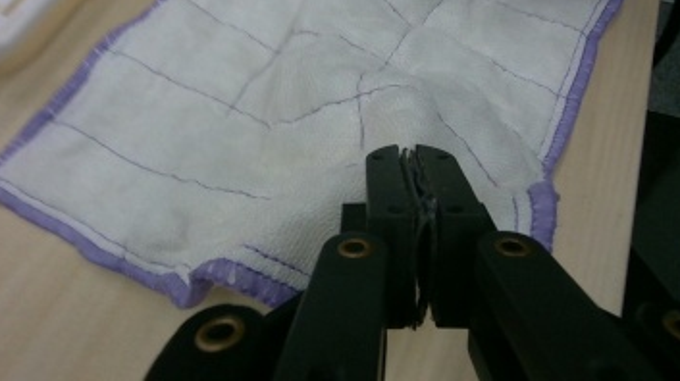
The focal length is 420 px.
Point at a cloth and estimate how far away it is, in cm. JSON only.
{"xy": [347, 37], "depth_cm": 20.9}
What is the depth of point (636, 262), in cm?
23.4
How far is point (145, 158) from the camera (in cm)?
19.5
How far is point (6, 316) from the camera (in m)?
0.165
